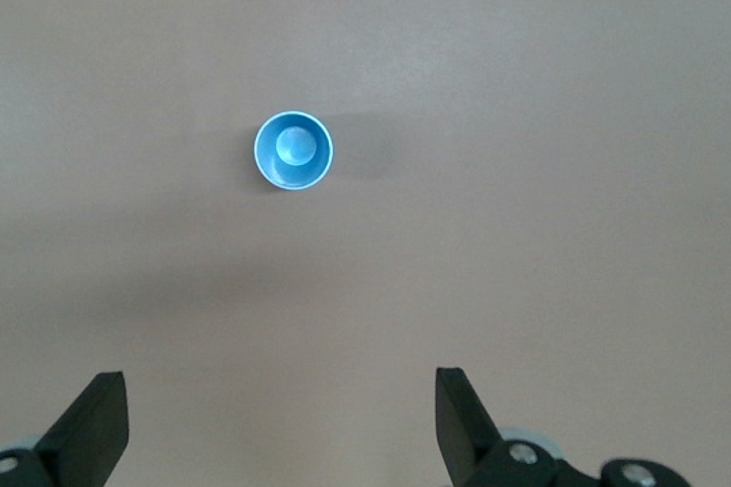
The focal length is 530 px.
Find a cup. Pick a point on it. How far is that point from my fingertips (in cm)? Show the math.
Where the fingertips would meet: pixel (281, 378), depth ~ 16.4 cm
Cup: pixel (293, 152), depth ~ 63.3 cm
Forward = object depth - fingertip depth = 63.3 - 16.4 = 46.9 cm
Right of the fingertips ~ -1.7 cm
Down from the fingertips ~ -10.2 cm
Distance = sqrt(forward**2 + right**2 + down**2) = sqrt(46.9**2 + (-1.7)**2 + (-10.2)**2) = 48.0 cm
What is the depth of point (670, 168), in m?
0.627
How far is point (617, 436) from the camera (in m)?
0.678
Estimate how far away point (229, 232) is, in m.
0.647
